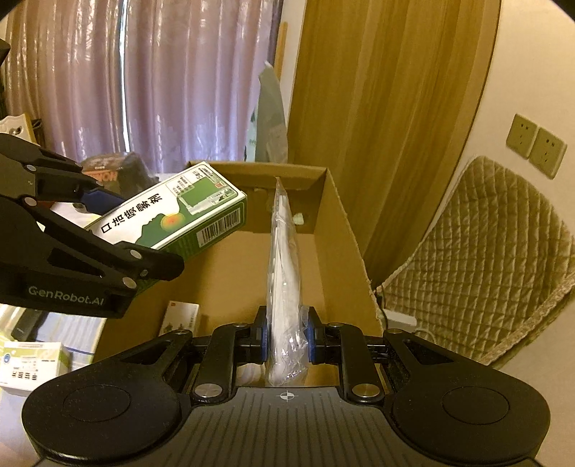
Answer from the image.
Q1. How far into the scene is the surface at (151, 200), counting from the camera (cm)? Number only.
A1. 16.9

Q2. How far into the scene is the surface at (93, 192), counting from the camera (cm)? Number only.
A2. 14.1

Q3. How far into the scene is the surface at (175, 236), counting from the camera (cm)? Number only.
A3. 15.5

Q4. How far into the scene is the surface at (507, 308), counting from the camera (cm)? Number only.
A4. 38.9

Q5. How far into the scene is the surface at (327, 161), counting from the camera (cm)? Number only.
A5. 62.7

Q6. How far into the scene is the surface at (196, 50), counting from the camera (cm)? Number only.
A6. 100.9

